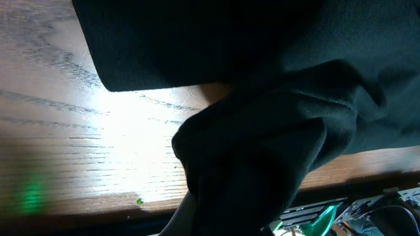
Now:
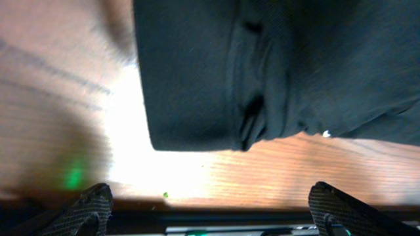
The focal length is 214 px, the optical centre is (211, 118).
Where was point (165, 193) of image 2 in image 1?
[139, 200]
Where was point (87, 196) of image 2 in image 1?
on the gripper
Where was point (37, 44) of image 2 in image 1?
out of view
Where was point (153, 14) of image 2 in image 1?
out of view
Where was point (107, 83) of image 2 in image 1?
[35, 92]
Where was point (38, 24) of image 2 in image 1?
out of view
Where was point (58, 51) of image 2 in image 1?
out of view
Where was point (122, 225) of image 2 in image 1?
out of view
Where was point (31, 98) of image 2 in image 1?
out of view
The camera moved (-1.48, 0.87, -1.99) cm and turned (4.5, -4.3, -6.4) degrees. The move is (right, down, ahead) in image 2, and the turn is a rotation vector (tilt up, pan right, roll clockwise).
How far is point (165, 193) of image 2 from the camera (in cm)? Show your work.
Match in image 1: (139, 200)
Lens distortion: small
Corrected for the turn = (139, 200) rotated by (-4.5, 4.3, 6.4) degrees = (145, 210)
Parallax in x = 145 - 165 = -20 px
Pixels from centre = 145 - 211 = -66 px
Depth = (focal length * move right - pixels from centre * move ahead) / parallax = (214 * (-1.48) - (-66) * (-1.99)) / (-20) = (-316.72 - 131.34) / (-20) = -448.06 / (-20) = 22.4 cm
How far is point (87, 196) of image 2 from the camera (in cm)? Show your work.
Match in image 1: it moves with the camera, so can't triangulate
Depth by eye ≈ 7.9 cm
